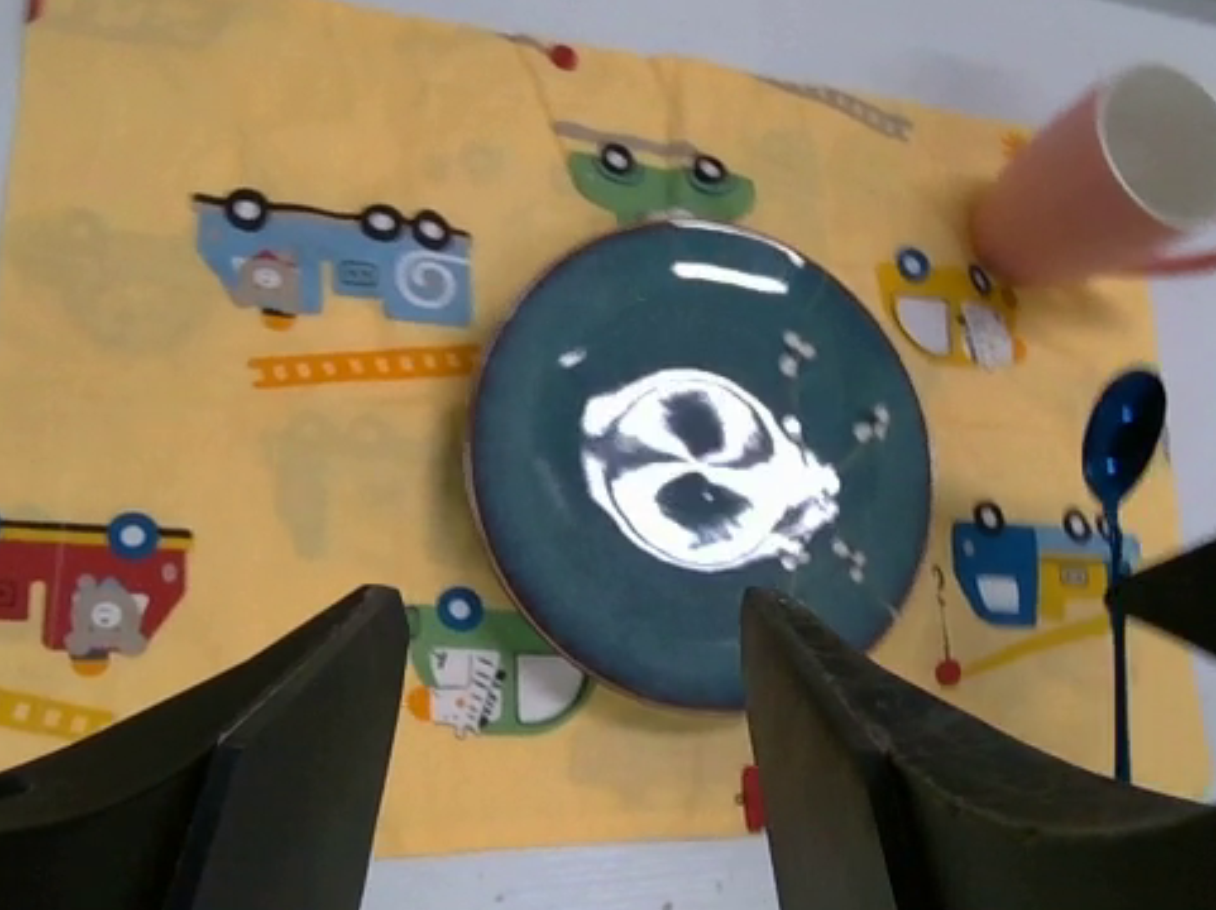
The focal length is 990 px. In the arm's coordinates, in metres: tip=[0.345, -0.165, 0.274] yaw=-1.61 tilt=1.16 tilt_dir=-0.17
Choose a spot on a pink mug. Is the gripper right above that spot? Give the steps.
Pink mug: at (1133, 168)
Spot straight below the gripper: (400, 692)
Gap right in the image ~ 0.324 m
Gap up in the image ~ 0.244 m
Image right, in the arm's axes = (cos(yaw), sin(yaw)) = (cos(-1.61), sin(-1.61)) = (-0.039, -0.999)
Image up, in the arm's axes = (-sin(yaw), cos(yaw)) = (0.999, -0.039)
Move = gap right * image right + gap up * image up = 0.324 * (-0.039, -0.999) + 0.244 * (0.999, -0.039) = (0.231, -0.333) m
Goal = tip + move = (0.345, -0.165) + (0.231, -0.333) = (0.576, -0.498) m
Distance to move = sqrt(0.231**2 + (-0.333)**2) = 0.405 m
Lined up (within 0.02 m)? 0.405 >= 0.02, so no
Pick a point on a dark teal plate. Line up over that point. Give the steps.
Dark teal plate: at (701, 433)
Spot straight below the gripper: (400, 692)
Gap right in the image ~ 0.126 m
Gap up in the image ~ 0.114 m
Image right, in the arm's axes = (cos(yaw), sin(yaw)) = (cos(-1.61), sin(-1.61)) = (-0.039, -0.999)
Image up, in the arm's axes = (-sin(yaw), cos(yaw)) = (0.999, -0.039)
Move = gap right * image right + gap up * image up = 0.126 * (-0.039, -0.999) + 0.114 * (0.999, -0.039) = (0.109, -0.130) m
Goal = tip + move = (0.345, -0.165) + (0.109, -0.130) = (0.454, -0.295) m
Distance to move = sqrt(0.109**2 + (-0.130)**2) = 0.170 m
Lined up before moving (within 0.02 m)? 0.170 >= 0.02, so no
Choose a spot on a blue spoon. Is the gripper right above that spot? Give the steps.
Blue spoon: at (1128, 418)
Spot straight below the gripper: (400, 692)
Gap right in the image ~ 0.270 m
Gap up in the image ~ 0.104 m
Image right, in the arm's axes = (cos(yaw), sin(yaw)) = (cos(-1.61), sin(-1.61)) = (-0.039, -0.999)
Image up, in the arm's axes = (-sin(yaw), cos(yaw)) = (0.999, -0.039)
Move = gap right * image right + gap up * image up = 0.270 * (-0.039, -0.999) + 0.104 * (0.999, -0.039) = (0.093, -0.274) m
Goal = tip + move = (0.345, -0.165) + (0.093, -0.274) = (0.438, -0.439) m
Distance to move = sqrt(0.093**2 + (-0.274)**2) = 0.289 m
Lined up (within 0.02 m)? 0.289 >= 0.02, so no
